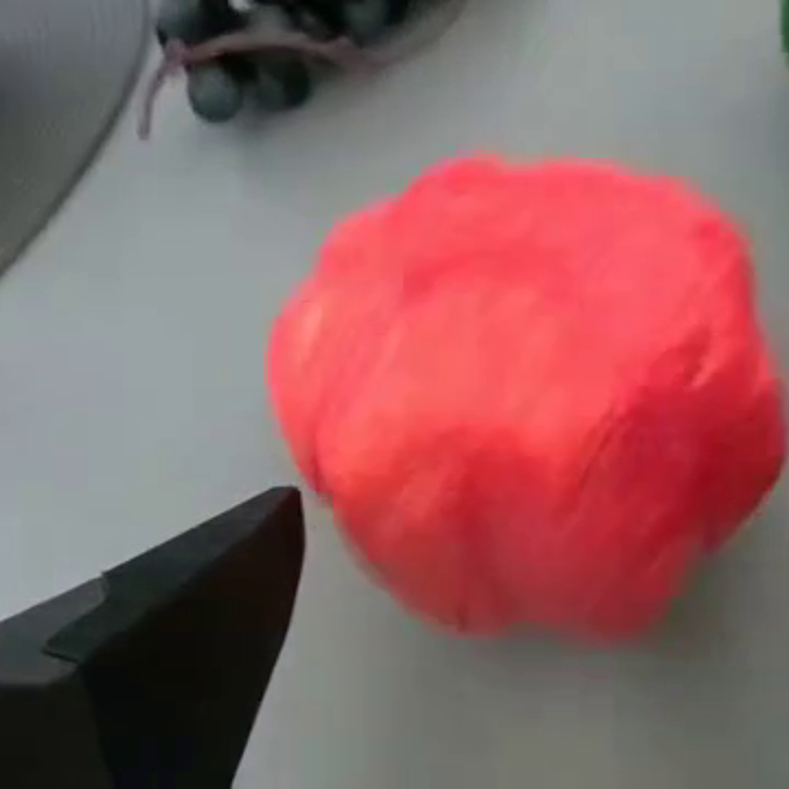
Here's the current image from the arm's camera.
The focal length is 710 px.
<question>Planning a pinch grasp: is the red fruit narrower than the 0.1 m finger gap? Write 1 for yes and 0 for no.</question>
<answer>1</answer>
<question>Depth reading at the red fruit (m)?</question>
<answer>0.080 m</answer>
